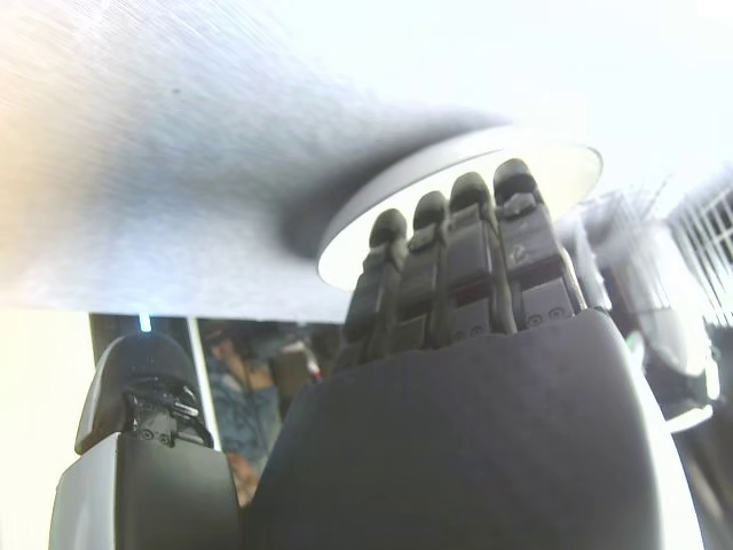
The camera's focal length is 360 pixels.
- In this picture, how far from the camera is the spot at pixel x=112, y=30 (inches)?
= 4.1
